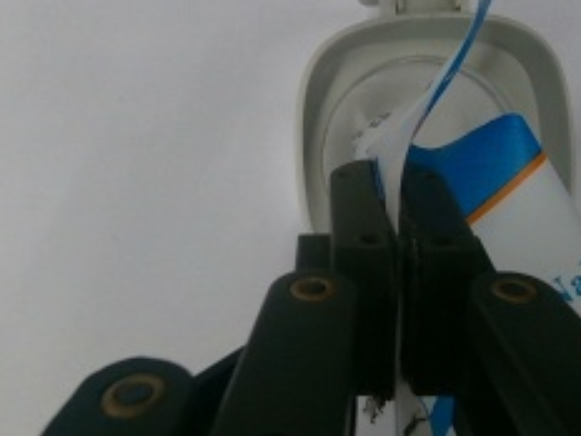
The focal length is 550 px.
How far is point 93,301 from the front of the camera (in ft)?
0.829

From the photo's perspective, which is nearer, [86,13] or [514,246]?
[514,246]

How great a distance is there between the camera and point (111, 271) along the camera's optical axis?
0.825ft

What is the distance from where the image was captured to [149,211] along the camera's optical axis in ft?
0.819

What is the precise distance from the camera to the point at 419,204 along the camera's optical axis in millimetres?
99

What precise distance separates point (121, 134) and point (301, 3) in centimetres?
9.8

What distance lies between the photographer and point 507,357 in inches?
2.49

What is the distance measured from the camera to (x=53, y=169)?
25.1cm

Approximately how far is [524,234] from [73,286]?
20.0 cm

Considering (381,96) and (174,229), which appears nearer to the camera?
(381,96)

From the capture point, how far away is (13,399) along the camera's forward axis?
0.256 metres

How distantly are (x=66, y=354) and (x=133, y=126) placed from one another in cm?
10.7

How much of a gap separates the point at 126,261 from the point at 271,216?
68mm

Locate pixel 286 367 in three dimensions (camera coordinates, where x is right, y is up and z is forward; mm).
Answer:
(0, -17, 64)

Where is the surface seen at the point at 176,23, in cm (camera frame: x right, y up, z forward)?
(-4.9, 8.5, 24.5)

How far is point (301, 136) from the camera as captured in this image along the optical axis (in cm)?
14.8

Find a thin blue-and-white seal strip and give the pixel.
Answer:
(467,33)

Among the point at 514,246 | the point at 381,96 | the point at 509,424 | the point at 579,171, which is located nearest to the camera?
the point at 509,424
